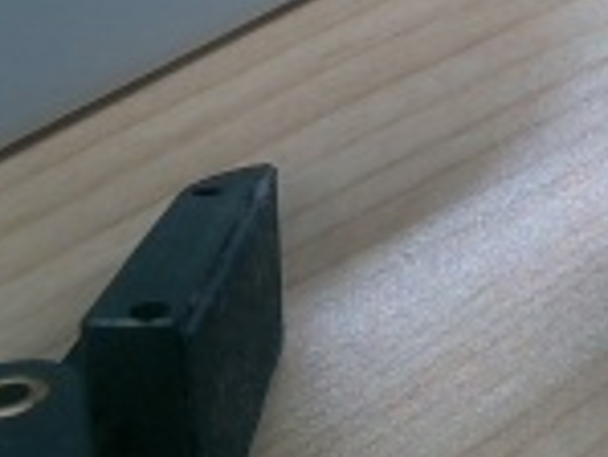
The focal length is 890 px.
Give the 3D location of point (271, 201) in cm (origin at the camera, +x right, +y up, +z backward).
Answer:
(-0.3, 0.3, -9.4)

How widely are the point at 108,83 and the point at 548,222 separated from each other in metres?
0.061

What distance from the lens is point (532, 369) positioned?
0.344ft

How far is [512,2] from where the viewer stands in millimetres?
131

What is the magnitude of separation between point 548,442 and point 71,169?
0.071 m

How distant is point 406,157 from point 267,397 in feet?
0.122

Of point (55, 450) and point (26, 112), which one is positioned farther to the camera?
point (26, 112)

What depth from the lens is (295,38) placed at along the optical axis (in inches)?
5.13

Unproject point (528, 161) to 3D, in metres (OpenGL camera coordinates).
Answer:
(0.031, 0.009, -0.118)

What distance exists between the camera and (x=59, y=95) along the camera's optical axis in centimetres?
11.8

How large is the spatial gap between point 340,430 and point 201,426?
0.117 feet

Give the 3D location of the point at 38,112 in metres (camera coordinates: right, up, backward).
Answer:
(-0.034, 0.015, -0.118)

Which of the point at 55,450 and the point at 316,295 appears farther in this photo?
the point at 316,295

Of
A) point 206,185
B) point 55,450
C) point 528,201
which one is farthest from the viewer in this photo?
point 528,201

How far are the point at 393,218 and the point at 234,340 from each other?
0.042 metres

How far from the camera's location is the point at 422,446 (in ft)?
0.335

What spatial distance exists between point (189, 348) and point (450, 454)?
0.044 meters

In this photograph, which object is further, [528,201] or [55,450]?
[528,201]

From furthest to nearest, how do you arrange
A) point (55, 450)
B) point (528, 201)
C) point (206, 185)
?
point (528, 201)
point (206, 185)
point (55, 450)

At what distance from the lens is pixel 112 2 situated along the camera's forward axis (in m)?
0.109

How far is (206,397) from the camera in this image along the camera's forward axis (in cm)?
7.2

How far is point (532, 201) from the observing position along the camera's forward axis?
0.115 m

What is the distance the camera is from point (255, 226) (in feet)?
0.283
